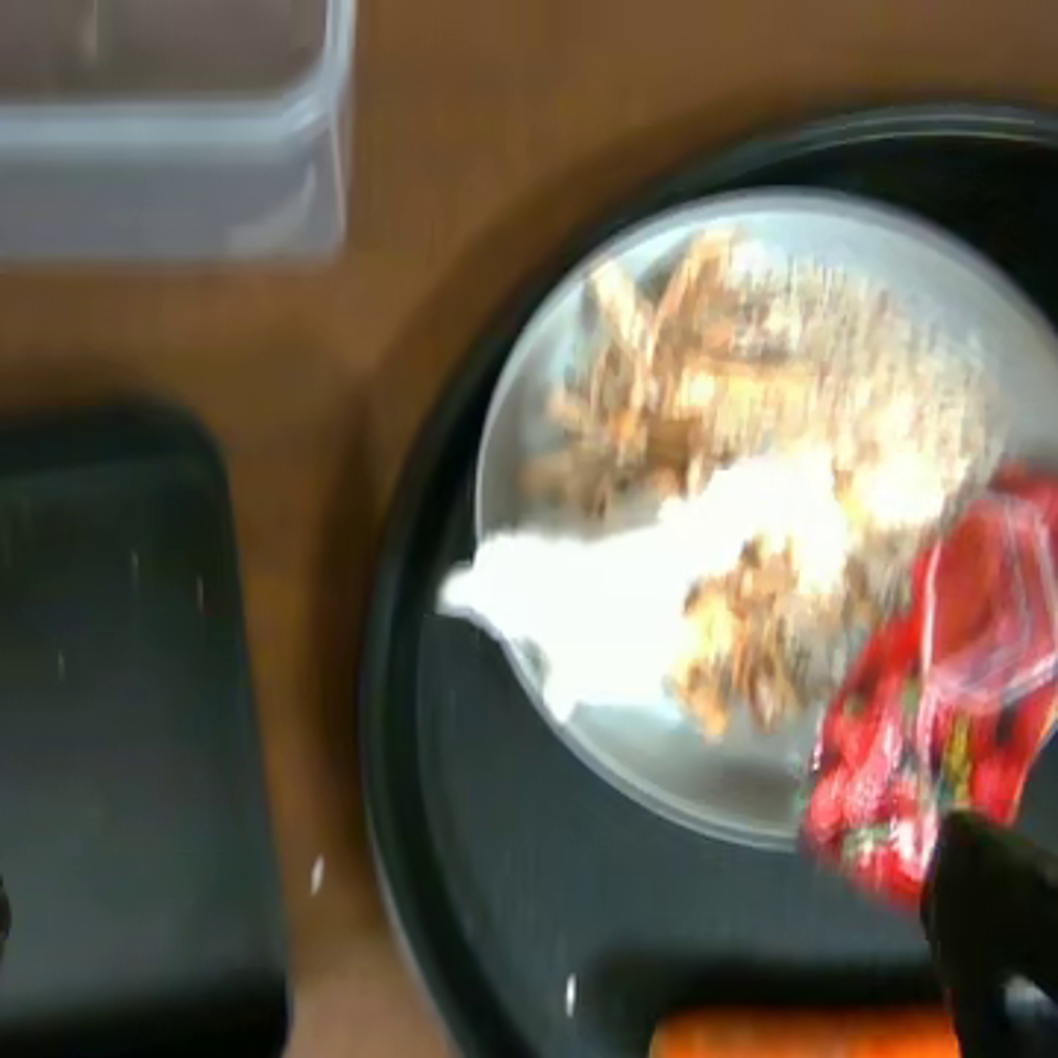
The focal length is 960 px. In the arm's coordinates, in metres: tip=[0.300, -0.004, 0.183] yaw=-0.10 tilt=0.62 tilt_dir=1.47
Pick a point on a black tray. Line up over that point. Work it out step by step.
Black tray: pixel (551, 891)
Going straight down, the gripper lands at: (468, 750)
Offset right in the picture ≈ 0.024 m
Offset up in the picture ≈ -0.040 m
Picture right, in the arm's axes = (cos(yaw), sin(yaw)) = (cos(-0.10), sin(-0.10)) = (0.995, -0.100)
Picture up, in the arm's axes = (-sin(yaw), cos(yaw)) = (0.100, 0.995)
Move = offset right × picture right + offset up × picture up = 0.024 × (0.995, -0.100) + (-0.040) × (0.100, 0.995) = (0.020, -0.042) m
New position = tip + move = (0.300, -0.004) + (0.020, -0.042) = (0.320, -0.046) m
Length of the move = √(0.020² + (-0.042)²) = 0.047 m
Lined up before moving (within 0.02 m)? 0.047 ≥ 0.02, so no
